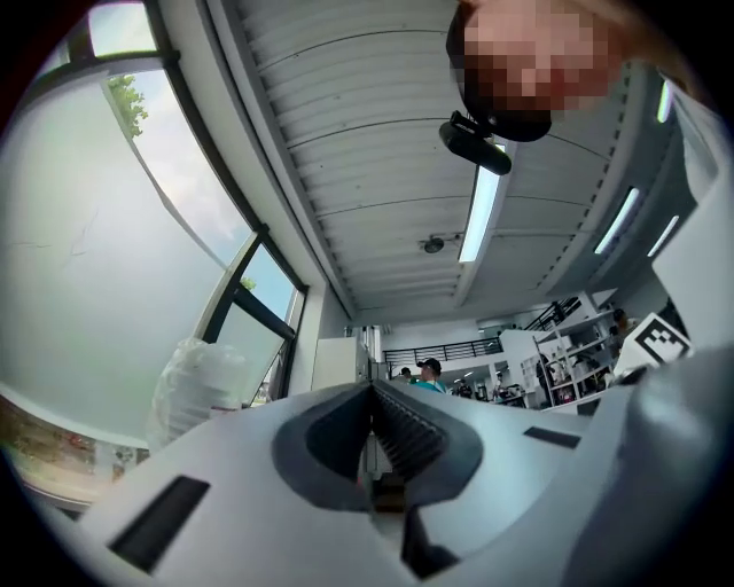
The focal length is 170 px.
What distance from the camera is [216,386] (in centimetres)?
34.9

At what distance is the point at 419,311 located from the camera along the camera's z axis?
2.91m

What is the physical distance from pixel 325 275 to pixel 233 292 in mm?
1176

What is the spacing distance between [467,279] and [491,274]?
0.64 m

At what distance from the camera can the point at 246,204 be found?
1.20 metres

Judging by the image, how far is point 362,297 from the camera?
2.89 metres

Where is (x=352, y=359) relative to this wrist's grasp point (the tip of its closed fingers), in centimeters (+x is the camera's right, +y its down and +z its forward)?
(-14.3, 52.2, 140.8)

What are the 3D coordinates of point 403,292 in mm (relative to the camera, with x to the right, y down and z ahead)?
(581, -51, 2802)

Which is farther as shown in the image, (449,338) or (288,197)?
(449,338)

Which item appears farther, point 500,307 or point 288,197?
point 500,307

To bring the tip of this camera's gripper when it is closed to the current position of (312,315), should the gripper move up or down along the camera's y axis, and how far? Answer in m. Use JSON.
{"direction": "down", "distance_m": 0.166}

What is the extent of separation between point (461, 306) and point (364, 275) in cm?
179.6

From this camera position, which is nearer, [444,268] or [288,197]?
[288,197]

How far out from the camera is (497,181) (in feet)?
3.30

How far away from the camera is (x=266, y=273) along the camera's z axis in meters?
1.58

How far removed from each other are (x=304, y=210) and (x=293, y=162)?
445 millimetres

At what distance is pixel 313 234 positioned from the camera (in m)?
1.65

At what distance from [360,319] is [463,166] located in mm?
2662

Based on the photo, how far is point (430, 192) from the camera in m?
1.46

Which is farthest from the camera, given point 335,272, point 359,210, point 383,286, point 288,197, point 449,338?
point 449,338

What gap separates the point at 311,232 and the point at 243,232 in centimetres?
62.7

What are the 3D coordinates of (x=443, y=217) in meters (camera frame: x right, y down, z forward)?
(0.807, -0.844, 1.677)

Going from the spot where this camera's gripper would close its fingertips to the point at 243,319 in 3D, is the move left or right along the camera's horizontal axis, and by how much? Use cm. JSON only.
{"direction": "left", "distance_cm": 97.8}

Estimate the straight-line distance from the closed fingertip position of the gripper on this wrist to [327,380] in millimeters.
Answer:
1549

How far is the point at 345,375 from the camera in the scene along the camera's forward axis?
1446 millimetres

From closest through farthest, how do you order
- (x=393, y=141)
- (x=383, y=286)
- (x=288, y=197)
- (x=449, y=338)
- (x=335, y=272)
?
(x=393, y=141) < (x=288, y=197) < (x=335, y=272) < (x=383, y=286) < (x=449, y=338)

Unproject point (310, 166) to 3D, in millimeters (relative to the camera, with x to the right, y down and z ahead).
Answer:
(-499, -1129, 1269)
